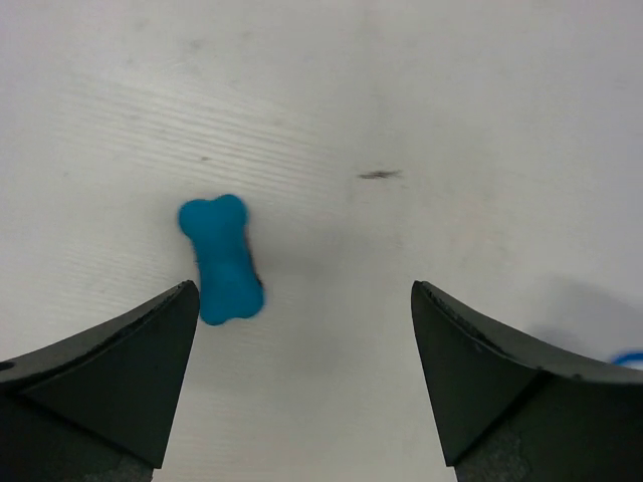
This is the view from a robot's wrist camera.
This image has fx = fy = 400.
Which is closer to where the photo was taken from, pixel (606,374) or pixel (458,66)? Tell me briefly.
=> In the depth comparison of pixel (606,374) and pixel (458,66), the closer one is pixel (606,374).
What's the distance to pixel (23,445) from the camera position? Tell me briefly.
=> Pixel (23,445) sits 6.3 centimetres from the camera.
Say the depth of pixel (421,183). Tell me briefly.
=> Along the camera's viewing axis, pixel (421,183) is 26.4 centimetres out.
I'm checking: pixel (588,301) further than 24 centimetres from the camera?
=> yes
What's the straight distance from pixel (421,183) over to pixel (165,253)? Tell me briefly.
=> Pixel (165,253) lies at a distance from pixel (421,183) of about 16.9 centimetres.
the camera and pixel (208,208) less than 50 centimetres apart?
=> yes
Please report the distance between the lens and pixel (165,253). Tell me briefly.
=> The distance between the lens and pixel (165,253) is 23.4 centimetres.
